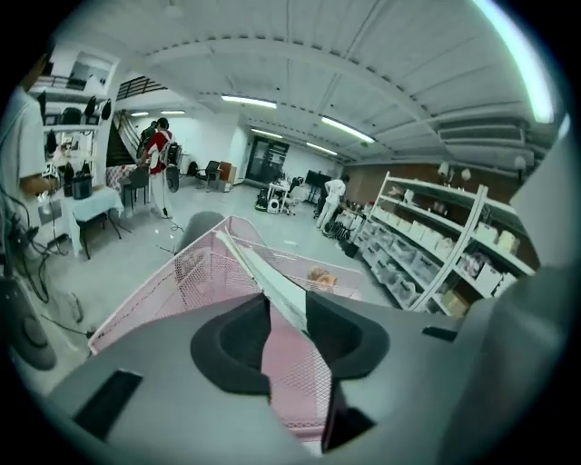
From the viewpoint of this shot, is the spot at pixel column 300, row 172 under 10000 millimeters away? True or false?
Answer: True.
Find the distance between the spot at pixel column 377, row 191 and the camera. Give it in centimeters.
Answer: 363.8 centimeters from the camera.
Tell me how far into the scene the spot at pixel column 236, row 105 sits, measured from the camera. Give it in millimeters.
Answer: Maybe 3135 millimeters.
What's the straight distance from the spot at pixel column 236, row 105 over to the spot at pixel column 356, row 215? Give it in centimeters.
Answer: ~480.8 centimeters
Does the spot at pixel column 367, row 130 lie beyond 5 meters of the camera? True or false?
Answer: False.
